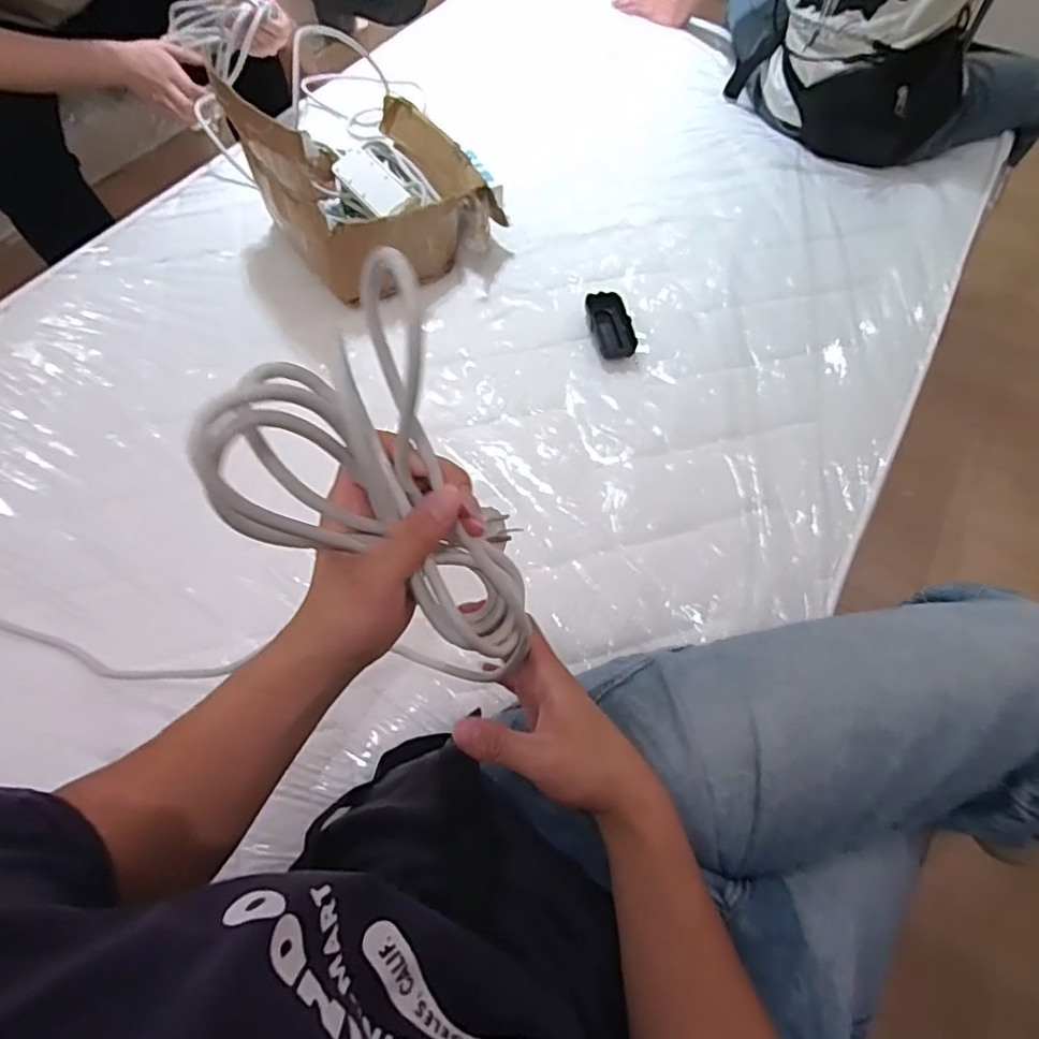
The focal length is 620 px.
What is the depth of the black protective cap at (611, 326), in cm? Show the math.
Endpoints: (600, 291), (620, 360)
Real size ~ 9.7 cm
Apparent size = sqrt((620 - 600)**2 + (360 - 291)**2) = 72 px
Distance = focal length * real size / apparent size = 620 * 9.7 / 72 = 83.5 cm
